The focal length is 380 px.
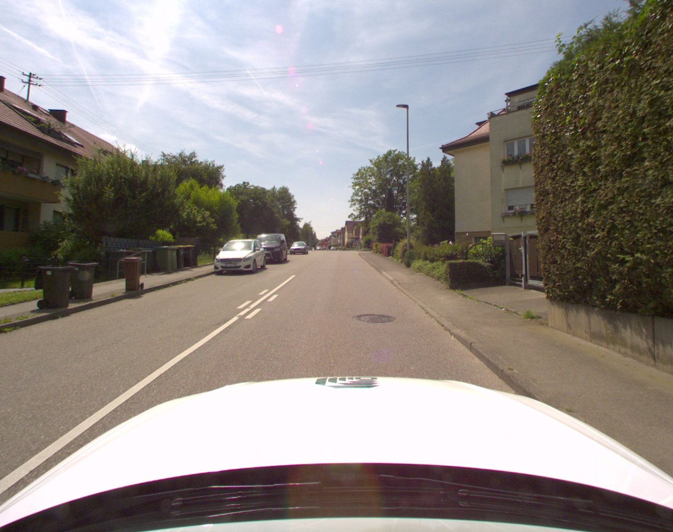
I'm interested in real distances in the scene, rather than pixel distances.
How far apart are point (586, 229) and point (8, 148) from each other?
23.6 m

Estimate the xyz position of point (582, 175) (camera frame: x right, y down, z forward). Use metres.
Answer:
(2.97, -1.09, 4.45)

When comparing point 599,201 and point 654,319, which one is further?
point 599,201

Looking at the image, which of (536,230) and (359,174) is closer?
(536,230)

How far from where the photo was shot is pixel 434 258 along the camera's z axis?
1510 centimetres

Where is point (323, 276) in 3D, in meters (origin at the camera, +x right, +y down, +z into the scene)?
(-0.51, 0.38, 15.31)

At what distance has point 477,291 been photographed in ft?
34.1

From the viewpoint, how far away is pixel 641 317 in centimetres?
406

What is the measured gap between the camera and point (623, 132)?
12.1ft

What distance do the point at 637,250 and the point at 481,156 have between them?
943 inches

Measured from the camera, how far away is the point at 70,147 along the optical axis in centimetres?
2190

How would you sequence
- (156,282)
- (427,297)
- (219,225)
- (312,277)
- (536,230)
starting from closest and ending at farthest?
(536,230), (427,297), (156,282), (312,277), (219,225)

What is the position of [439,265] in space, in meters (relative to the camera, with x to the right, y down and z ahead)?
(3.66, -0.04, 13.33)

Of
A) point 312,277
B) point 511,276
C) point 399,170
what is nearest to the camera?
point 511,276

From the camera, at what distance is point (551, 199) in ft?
17.2

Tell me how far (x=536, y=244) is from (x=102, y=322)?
7600 mm

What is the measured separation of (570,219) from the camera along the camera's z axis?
481cm

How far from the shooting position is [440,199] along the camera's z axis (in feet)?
142

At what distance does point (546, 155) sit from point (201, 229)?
88.1 feet

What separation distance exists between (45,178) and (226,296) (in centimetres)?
1535

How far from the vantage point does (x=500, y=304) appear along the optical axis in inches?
324

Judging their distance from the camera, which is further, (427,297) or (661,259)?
(427,297)

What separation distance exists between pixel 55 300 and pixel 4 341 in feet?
9.01
